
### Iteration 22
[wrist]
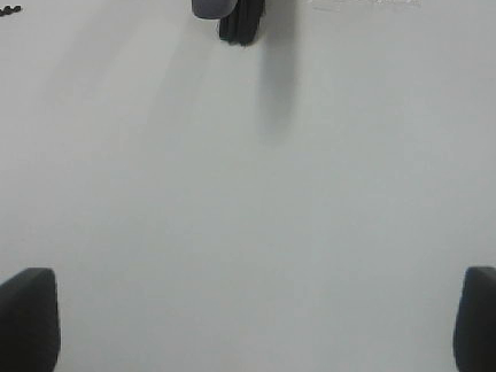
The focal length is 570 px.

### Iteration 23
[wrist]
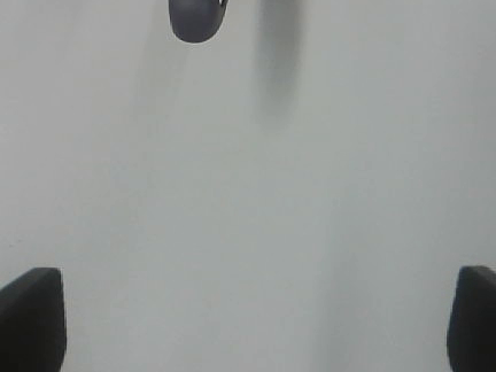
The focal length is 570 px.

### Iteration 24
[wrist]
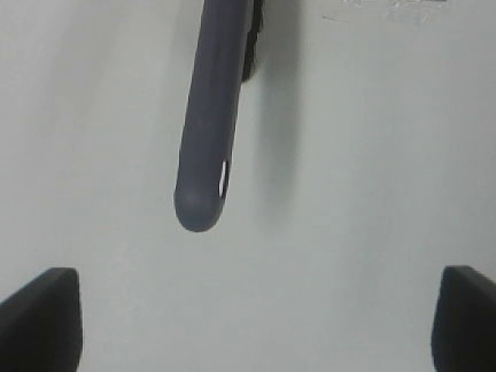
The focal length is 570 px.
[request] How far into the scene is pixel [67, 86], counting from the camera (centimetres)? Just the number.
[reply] 46.6
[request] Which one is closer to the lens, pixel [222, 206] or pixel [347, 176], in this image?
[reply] pixel [222, 206]
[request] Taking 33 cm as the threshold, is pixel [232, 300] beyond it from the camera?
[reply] Yes
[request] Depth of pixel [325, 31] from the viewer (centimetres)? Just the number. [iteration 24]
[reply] 46.4
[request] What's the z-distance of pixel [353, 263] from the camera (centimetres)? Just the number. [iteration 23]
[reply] 37.8
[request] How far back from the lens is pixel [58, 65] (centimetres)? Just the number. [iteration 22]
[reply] 51.5
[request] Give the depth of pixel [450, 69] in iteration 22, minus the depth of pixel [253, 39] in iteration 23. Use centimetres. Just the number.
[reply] 7.1
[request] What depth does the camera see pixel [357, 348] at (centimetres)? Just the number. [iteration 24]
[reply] 42.6
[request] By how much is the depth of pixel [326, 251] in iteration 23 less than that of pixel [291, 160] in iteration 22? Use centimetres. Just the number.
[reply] 6.3
